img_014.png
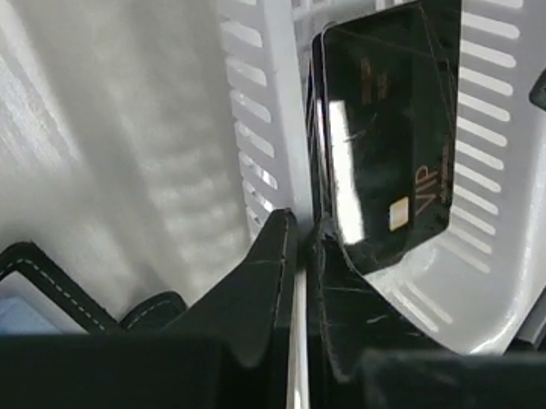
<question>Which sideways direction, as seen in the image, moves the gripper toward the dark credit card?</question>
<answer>right</answer>
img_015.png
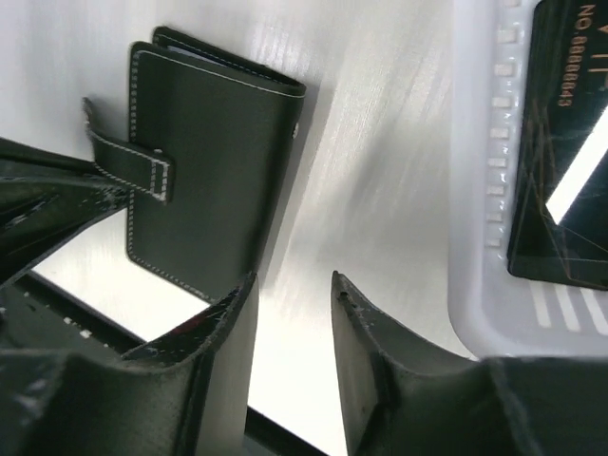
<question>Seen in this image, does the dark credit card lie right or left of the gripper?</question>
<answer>right</answer>
